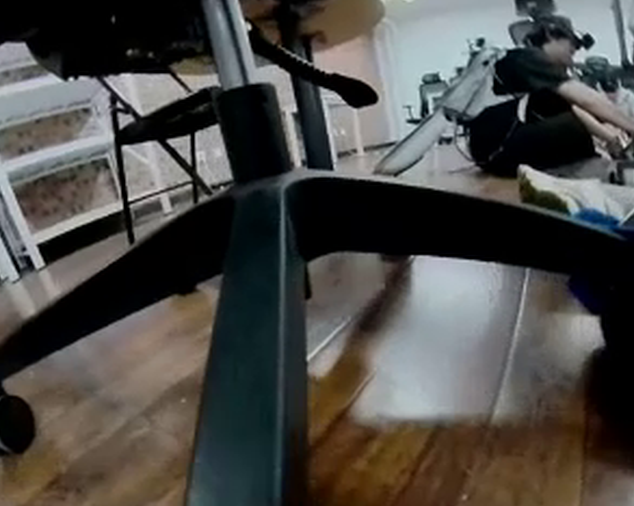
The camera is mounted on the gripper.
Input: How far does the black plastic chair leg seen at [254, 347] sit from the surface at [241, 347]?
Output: roughly 5 millimeters
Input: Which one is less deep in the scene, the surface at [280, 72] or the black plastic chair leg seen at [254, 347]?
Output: the black plastic chair leg seen at [254, 347]
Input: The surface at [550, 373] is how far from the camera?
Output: roughly 243 millimeters
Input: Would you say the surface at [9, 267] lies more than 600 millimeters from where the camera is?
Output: yep
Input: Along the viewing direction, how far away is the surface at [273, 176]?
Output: roughly 203 millimeters
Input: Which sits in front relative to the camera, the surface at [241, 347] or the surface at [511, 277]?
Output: the surface at [241, 347]
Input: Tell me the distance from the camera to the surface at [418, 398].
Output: roughly 235 millimeters
